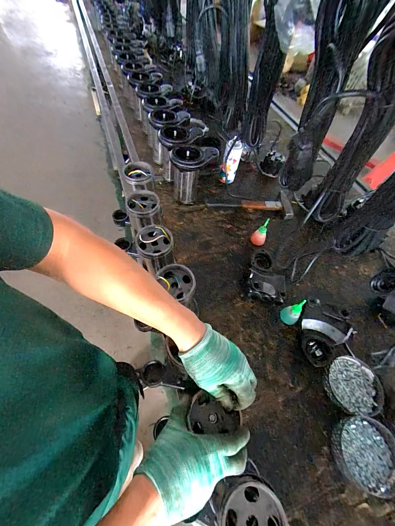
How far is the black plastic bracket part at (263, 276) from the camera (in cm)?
71.9
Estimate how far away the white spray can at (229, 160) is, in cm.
95.1
